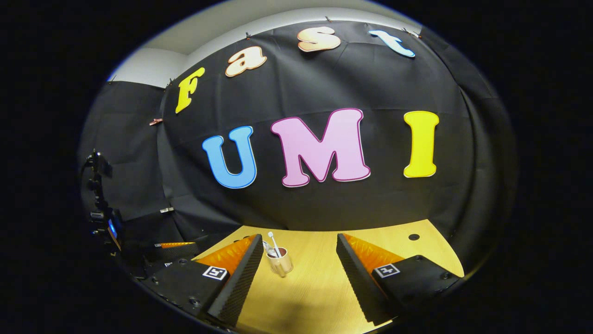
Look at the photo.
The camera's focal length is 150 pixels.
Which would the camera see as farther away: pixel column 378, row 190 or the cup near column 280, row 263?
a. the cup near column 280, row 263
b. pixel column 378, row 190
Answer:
b
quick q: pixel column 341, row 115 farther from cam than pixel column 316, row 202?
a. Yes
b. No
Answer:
b
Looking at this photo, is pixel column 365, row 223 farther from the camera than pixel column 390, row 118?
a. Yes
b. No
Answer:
a
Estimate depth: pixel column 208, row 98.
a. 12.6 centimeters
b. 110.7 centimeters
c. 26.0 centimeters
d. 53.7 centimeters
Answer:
d
